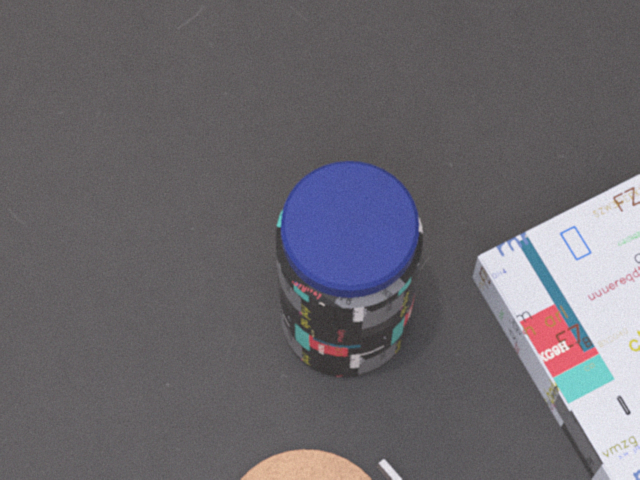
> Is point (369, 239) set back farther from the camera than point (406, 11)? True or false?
False.
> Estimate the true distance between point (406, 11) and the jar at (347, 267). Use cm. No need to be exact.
26 cm.
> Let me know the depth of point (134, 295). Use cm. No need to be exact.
93 cm.
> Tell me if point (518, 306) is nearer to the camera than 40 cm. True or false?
False.
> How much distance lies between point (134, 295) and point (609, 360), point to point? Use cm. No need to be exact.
26 cm.
